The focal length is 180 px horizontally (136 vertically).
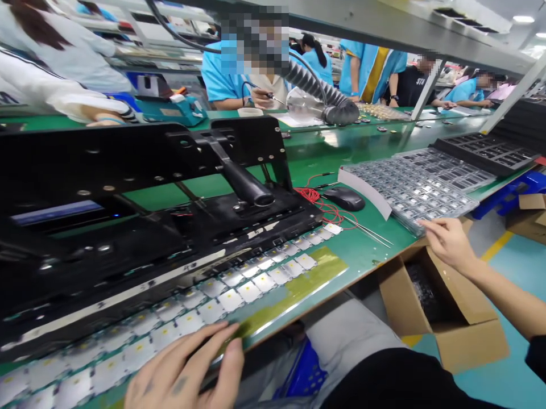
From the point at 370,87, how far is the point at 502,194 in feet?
4.688

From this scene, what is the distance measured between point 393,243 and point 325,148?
25.78 inches

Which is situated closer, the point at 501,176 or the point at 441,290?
the point at 501,176

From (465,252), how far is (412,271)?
75.9 centimetres

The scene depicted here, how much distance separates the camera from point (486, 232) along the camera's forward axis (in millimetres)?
852

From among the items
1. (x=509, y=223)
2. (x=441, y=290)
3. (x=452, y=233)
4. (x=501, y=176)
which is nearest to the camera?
(x=452, y=233)

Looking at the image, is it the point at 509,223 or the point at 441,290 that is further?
the point at 509,223

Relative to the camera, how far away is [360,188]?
39.6 centimetres

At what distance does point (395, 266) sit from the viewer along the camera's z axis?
1.878 feet

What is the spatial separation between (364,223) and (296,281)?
191mm

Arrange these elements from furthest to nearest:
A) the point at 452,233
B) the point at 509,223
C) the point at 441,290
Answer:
1. the point at 509,223
2. the point at 441,290
3. the point at 452,233

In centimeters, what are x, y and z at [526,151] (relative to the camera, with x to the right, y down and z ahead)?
(91.9, -28.1, 34.1)

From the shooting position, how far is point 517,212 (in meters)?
0.699

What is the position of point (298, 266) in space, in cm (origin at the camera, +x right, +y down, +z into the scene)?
(3.8, 13.6, 30.8)

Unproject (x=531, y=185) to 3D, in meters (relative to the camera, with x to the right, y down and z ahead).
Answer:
(1.805, -0.196, 0.646)

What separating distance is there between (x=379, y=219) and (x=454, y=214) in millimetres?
177

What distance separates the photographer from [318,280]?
0.283m

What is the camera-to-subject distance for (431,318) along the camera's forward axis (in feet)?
1.989

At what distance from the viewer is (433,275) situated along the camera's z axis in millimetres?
690

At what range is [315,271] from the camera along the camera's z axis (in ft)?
0.968

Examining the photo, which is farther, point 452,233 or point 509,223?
point 509,223

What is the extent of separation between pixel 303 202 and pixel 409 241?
23.8cm

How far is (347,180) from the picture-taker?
43.0cm
